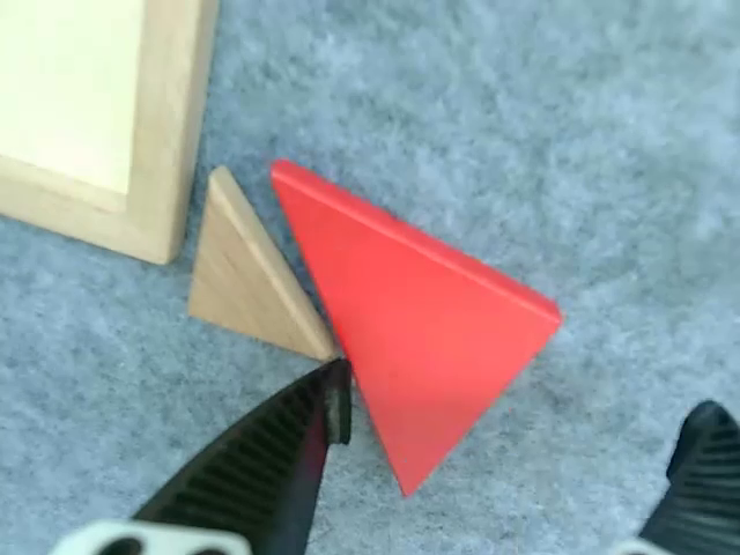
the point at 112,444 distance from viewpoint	0.153 metres
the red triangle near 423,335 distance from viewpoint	0.112 metres
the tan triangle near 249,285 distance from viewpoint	0.110 metres
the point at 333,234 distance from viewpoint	0.103 metres
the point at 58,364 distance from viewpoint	0.140 metres
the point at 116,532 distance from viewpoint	0.070 metres
